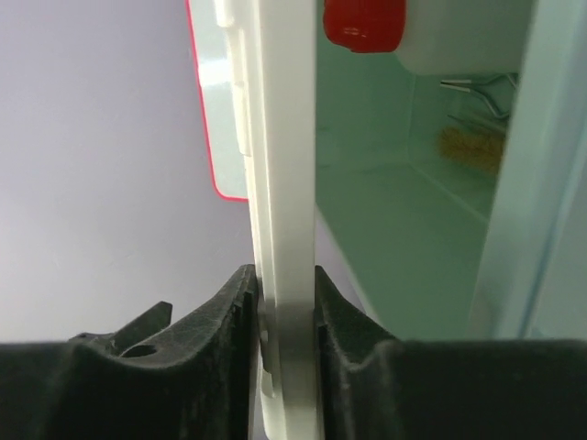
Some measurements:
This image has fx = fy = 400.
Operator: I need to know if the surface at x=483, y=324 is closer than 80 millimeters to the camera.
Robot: nope
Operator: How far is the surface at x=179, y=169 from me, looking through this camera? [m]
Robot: approx. 0.651 meters
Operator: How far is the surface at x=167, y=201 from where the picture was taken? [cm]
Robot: approx. 66.1 centimeters
